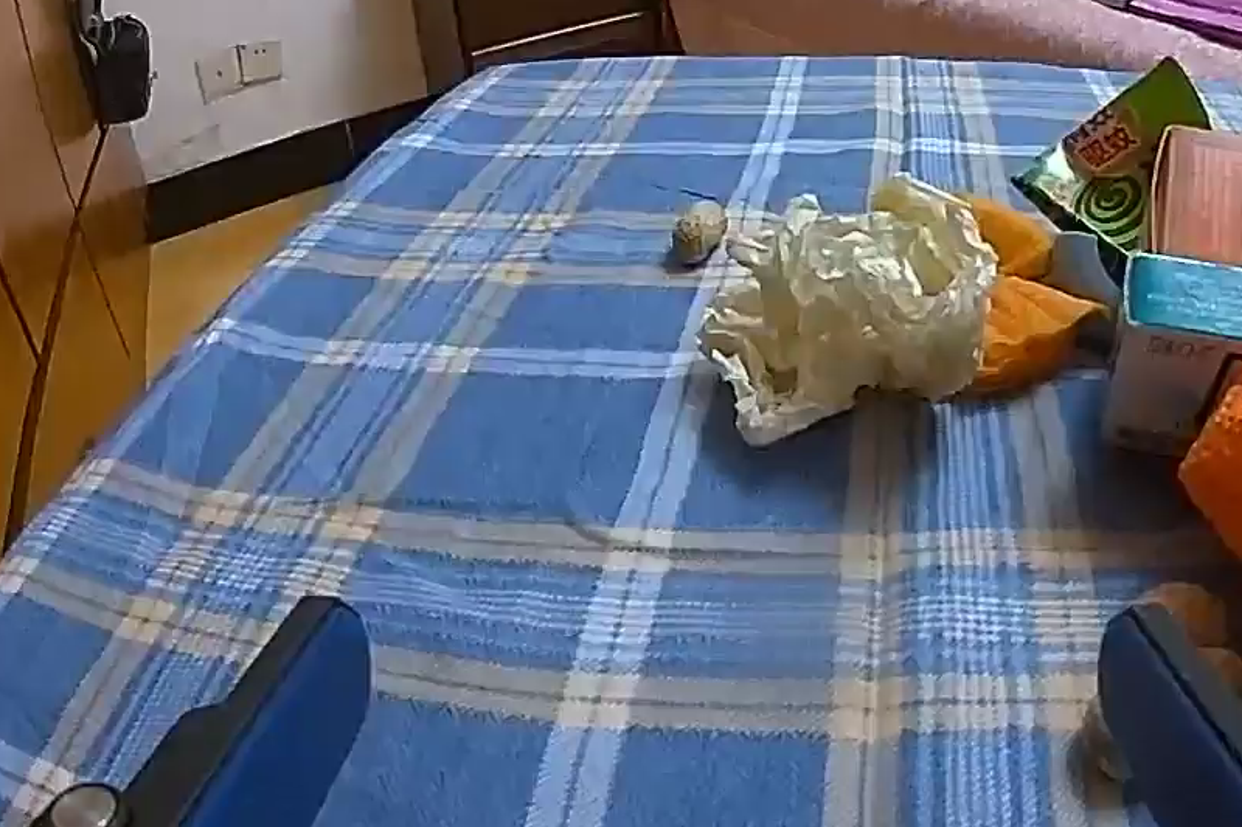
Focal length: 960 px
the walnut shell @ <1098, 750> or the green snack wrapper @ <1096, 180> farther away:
the green snack wrapper
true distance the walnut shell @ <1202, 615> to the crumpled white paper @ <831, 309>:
10 centimeters
